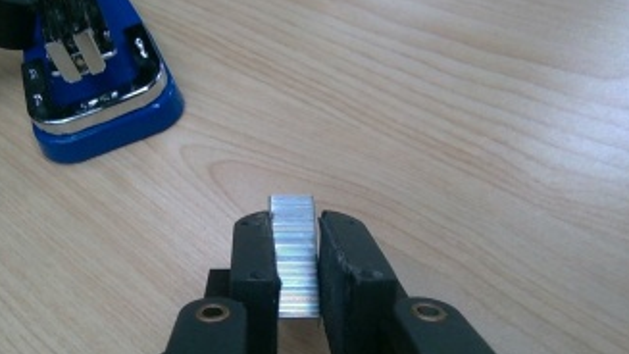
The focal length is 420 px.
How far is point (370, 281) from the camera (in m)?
0.07
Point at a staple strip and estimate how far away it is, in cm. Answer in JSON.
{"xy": [295, 256], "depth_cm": 9.5}
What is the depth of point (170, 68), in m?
0.19
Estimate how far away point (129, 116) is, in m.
0.16
